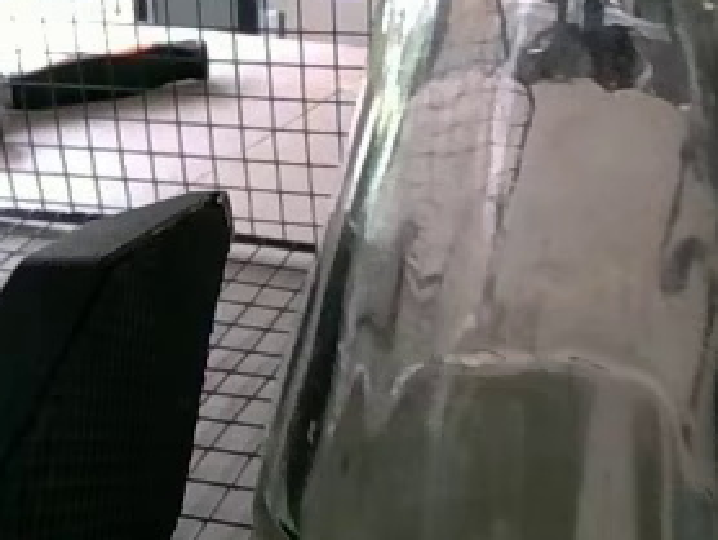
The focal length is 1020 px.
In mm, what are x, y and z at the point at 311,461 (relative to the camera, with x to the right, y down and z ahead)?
(-4, 15, 85)

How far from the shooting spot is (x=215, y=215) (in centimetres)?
9.9

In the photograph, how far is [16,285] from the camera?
0.076 meters

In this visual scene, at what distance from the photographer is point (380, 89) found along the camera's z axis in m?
0.088

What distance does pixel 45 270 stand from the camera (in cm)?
7.7

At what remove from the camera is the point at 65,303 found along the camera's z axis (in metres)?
0.073

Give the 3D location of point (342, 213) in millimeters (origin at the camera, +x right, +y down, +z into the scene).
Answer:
(-1, -5, 89)

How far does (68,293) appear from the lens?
7.4 centimetres

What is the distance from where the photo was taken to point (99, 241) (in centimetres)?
8.4

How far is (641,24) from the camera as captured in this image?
81 millimetres

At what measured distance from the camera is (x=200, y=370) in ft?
0.318
